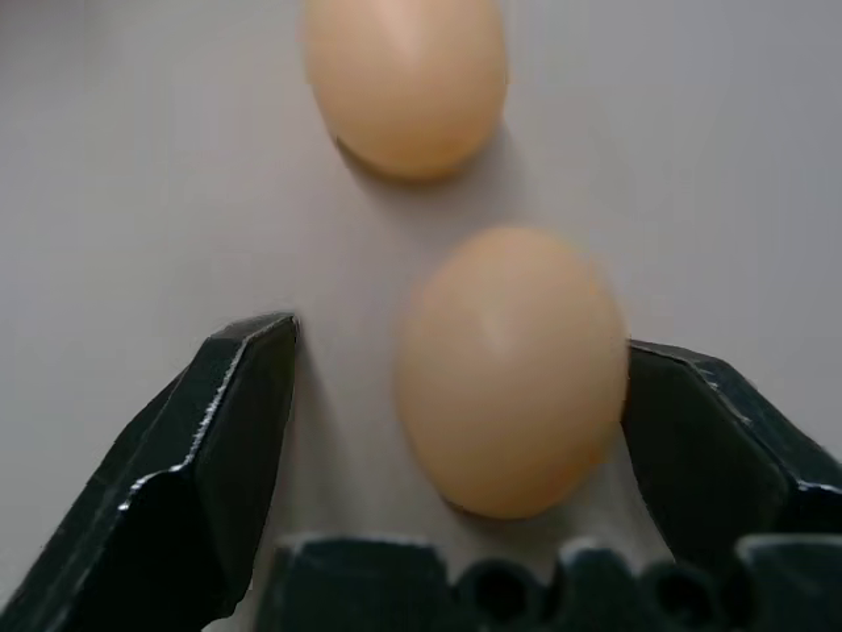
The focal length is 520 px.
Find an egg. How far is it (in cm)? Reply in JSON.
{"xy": [408, 73], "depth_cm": 8.6}
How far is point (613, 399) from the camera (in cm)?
7.9
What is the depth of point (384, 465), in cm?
9.5
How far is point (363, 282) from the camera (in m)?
0.105
